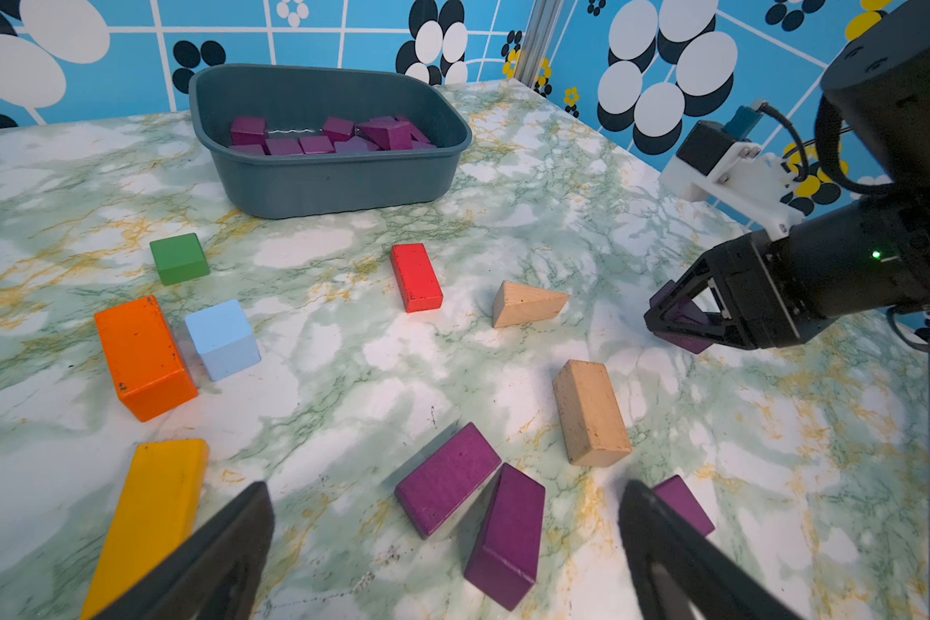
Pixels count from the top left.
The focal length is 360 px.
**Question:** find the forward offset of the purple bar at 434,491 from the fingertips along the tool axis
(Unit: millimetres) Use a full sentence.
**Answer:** Along the tool axis, the purple bar at 434,491 sits beyond the tool tip by 69 millimetres.

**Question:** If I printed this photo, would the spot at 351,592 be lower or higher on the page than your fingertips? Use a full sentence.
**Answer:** The spot at 351,592 is lower in the photo.

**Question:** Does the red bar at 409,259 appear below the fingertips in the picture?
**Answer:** No.

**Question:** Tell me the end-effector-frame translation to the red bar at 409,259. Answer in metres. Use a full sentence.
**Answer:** The fingertips will meet the red bar at 409,259 after a gripper-frame move of 0.025 metres to the left, 0.023 metres down and 0.226 metres forward.

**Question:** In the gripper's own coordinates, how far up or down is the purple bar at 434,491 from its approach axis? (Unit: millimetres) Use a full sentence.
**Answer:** The TCP, moving up or down in the end effector's frame to center on the purple bar at 434,491, needs to go 91 millimetres down.

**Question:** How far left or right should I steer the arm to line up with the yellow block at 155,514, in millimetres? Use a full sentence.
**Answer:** The arm's lateral step to align the jaws with the yellow block at 155,514 is 131 millimetres to the left.

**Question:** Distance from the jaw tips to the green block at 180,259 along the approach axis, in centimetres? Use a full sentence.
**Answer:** The axial distance from the jaws to the green block at 180,259 is 17.8 centimetres.

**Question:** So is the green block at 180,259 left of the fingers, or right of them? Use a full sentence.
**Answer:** Compared with the jaws, the green block at 180,259 is off to the left.

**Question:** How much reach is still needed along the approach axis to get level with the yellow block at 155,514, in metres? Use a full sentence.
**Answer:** The approach depth from the fingertips to the yellow block at 155,514 is about 0.042 metres.

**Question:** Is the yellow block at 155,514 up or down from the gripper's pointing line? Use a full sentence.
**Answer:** In the end effector's frame, the vertical direction toward the yellow block at 155,514 is down.

